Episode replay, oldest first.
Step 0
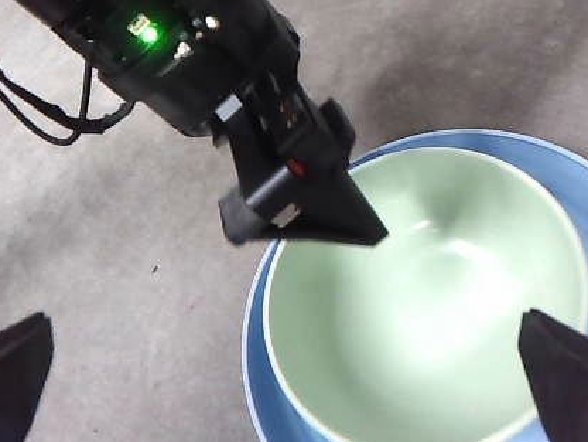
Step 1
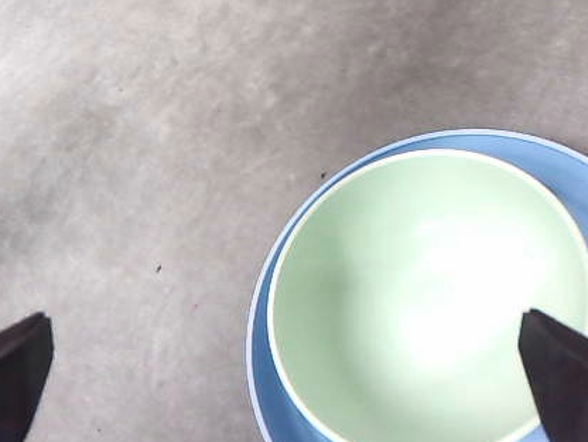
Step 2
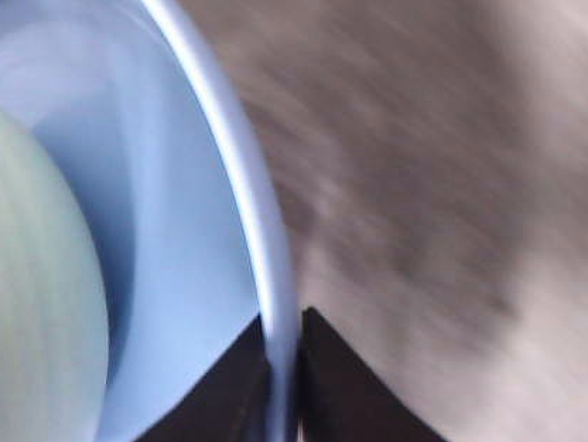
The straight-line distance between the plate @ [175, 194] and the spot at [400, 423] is 8.0 centimetres.
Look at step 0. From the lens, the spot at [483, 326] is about 30.8 centimetres away.
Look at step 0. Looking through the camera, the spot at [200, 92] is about 23.4 centimetres away.
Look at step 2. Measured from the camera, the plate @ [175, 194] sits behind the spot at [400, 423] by 6.1 centimetres.
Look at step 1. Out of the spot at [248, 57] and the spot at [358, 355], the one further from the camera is the spot at [248, 57].
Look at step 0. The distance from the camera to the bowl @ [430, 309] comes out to 32.1 centimetres.
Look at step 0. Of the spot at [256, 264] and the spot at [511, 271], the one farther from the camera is the spot at [256, 264].
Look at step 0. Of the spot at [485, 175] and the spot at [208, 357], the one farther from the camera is the spot at [208, 357].
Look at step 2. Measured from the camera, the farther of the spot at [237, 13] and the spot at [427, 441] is the spot at [237, 13].
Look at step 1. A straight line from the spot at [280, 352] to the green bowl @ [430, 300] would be 8.4 centimetres long.
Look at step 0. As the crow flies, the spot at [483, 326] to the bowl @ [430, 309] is 2.7 centimetres.
